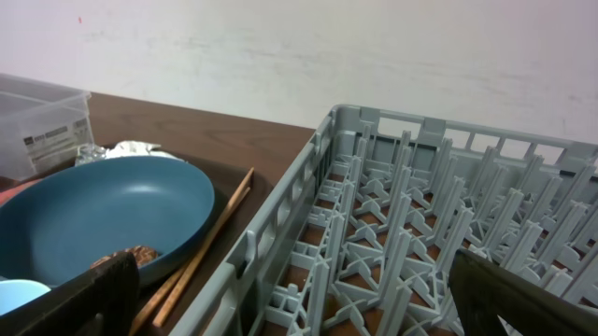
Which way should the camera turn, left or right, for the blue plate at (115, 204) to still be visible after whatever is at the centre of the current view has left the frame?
left

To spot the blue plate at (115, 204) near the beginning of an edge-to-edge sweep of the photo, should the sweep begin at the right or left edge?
left

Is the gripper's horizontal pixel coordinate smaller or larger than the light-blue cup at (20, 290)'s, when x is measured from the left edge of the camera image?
larger

